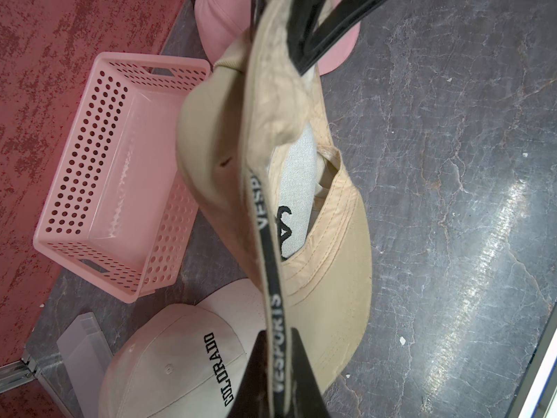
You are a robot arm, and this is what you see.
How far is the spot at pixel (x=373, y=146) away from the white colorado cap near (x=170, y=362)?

It comes to 36.3cm.

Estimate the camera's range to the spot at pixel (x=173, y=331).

Its depth is about 30.0cm.

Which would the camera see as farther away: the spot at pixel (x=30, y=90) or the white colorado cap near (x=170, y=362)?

That's the spot at pixel (x=30, y=90).

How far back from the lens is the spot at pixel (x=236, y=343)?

It's 32.2cm away.

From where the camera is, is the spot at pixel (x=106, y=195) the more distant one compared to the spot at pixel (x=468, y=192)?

Yes.

